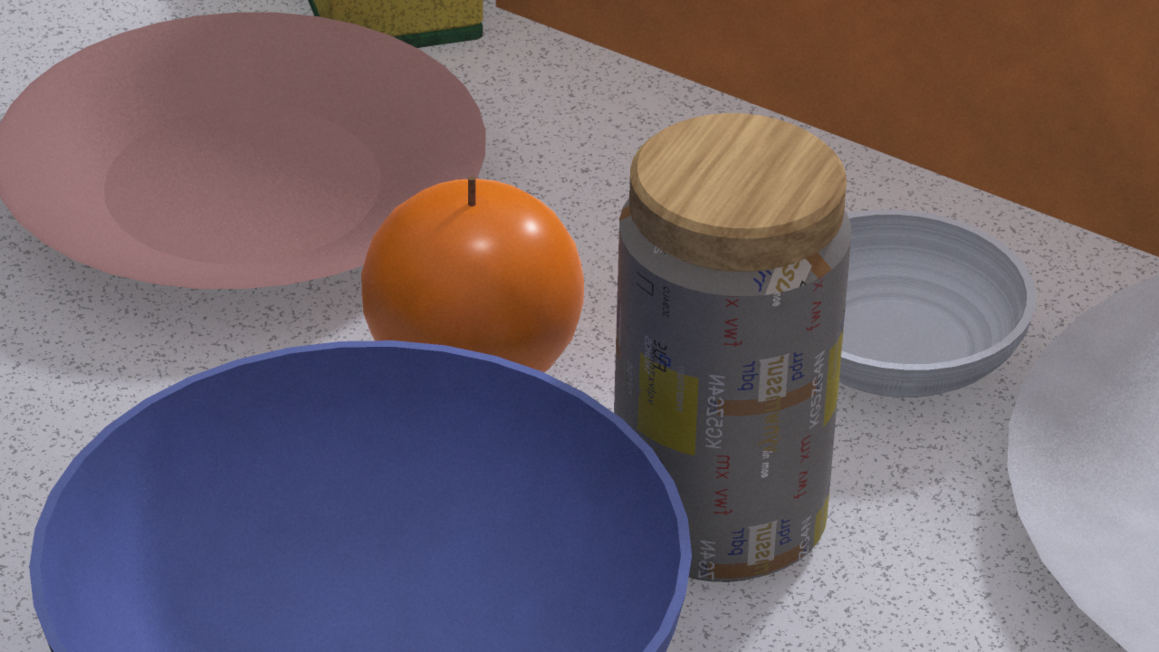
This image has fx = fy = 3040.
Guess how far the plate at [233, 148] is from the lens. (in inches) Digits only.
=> 43.4
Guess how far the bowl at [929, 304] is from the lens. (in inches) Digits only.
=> 40.7
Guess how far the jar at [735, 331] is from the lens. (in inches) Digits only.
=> 33.9
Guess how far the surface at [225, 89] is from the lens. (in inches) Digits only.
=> 44.3
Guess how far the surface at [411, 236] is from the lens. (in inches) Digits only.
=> 37.9
